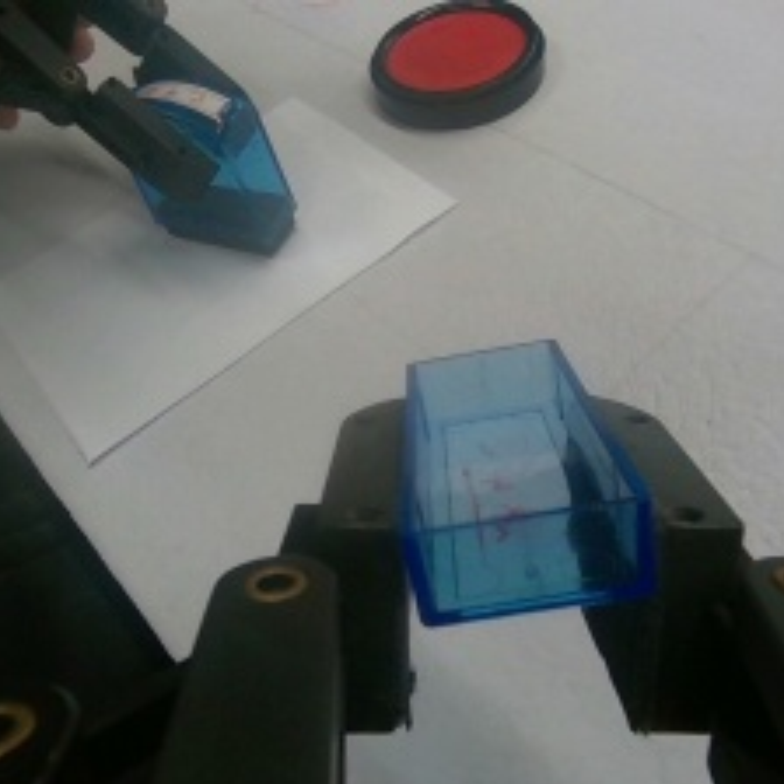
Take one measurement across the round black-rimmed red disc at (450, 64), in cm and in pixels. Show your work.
True size ≈ 6.7 cm
Edges: (372, 64), (540, 64)
Size in the image = 540 - 372 = 168 px
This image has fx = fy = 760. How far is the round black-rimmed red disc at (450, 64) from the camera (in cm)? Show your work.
Depth = focal length * true size / size in the image = 760 * 6.7 / 168 = 30.3 cm
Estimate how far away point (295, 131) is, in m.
0.306
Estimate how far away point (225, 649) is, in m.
0.063
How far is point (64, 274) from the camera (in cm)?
28.1
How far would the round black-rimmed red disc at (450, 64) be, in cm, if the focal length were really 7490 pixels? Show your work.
Depth = focal length * true size / size in the image = 7490 * 6.7 / 168 = 298.7 cm
